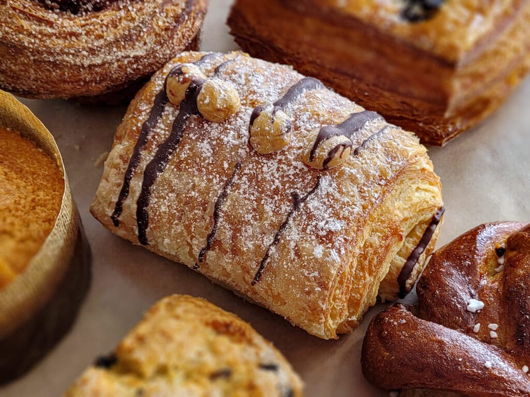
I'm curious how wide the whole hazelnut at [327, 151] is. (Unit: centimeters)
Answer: 1.5 centimeters
